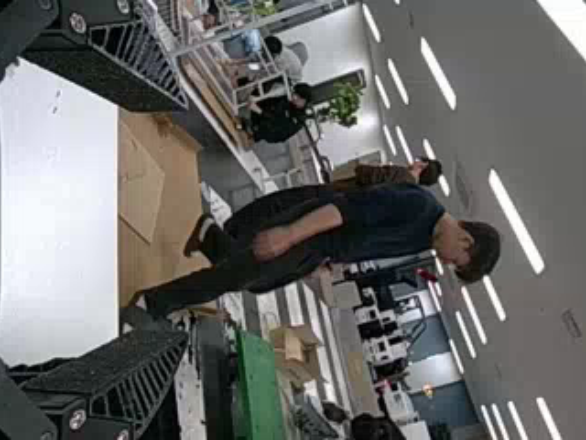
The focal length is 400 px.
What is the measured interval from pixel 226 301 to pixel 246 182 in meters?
1.77

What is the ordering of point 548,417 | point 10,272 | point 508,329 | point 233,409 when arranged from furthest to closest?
point 508,329 → point 548,417 → point 233,409 → point 10,272

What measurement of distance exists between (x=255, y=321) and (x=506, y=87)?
312.8 cm

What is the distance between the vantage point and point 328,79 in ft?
26.79

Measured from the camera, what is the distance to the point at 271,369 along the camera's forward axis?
110.93 inches

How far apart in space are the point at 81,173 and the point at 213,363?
6.684 ft

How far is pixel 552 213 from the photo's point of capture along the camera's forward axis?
10.989 ft

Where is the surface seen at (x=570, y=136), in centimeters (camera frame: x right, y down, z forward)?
(203.5, -61.3, 271.3)

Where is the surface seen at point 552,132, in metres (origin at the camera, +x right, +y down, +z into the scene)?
(2.060, -0.694, 2.958)

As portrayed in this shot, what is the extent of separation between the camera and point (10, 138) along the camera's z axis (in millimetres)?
553

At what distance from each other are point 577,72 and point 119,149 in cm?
283.0

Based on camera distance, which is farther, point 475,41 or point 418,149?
point 418,149

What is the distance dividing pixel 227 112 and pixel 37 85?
12.876 ft

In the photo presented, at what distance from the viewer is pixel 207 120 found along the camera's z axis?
372.7 cm

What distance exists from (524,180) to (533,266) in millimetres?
956

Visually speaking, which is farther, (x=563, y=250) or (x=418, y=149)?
(x=418, y=149)

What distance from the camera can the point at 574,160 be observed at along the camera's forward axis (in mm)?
2747

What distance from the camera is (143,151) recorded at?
2378 mm

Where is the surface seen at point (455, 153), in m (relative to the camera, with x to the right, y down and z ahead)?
(2.541, -1.048, 6.005)

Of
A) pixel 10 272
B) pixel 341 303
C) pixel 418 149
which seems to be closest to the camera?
pixel 10 272

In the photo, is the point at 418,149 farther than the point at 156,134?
Yes

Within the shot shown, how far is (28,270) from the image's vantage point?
0.51 meters

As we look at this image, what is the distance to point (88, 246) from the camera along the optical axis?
622mm
